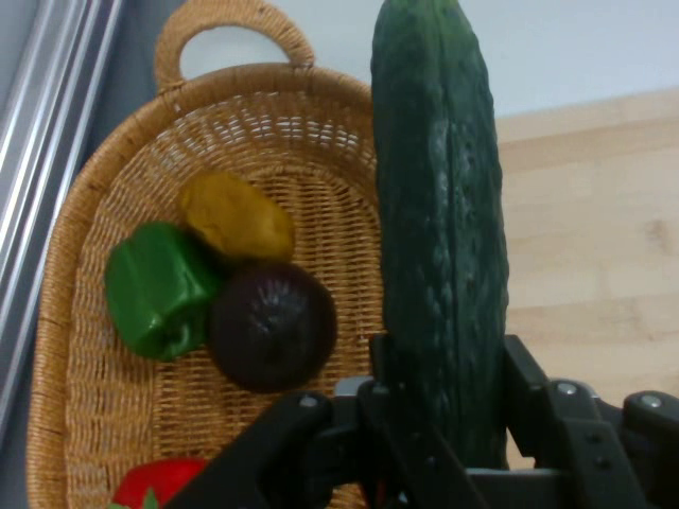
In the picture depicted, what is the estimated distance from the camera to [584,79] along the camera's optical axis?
45.7cm

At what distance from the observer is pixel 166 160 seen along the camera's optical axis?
0.47 m

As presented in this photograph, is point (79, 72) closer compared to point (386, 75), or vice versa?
point (386, 75)

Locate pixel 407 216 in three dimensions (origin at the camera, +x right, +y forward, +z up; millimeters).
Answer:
(16, 154, 9)

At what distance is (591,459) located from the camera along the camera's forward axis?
0.336 ft

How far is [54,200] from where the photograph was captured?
48.0 centimetres

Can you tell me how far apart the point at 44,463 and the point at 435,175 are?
0.34 m

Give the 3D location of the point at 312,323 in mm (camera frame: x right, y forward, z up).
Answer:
(-16, 377, -41)

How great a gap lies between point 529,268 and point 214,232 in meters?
0.21

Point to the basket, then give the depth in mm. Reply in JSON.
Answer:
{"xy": [96, 424], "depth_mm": 423}

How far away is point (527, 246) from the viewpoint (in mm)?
427

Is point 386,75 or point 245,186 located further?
point 245,186

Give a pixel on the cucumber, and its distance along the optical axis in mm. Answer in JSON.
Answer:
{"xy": [441, 232], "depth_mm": 150}

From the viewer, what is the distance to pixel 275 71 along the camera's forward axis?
435 millimetres

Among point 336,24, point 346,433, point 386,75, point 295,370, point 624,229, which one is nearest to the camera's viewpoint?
point 346,433

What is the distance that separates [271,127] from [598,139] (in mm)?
229

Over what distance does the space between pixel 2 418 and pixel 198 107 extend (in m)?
0.25

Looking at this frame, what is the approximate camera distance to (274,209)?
0.42m

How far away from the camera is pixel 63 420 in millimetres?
412
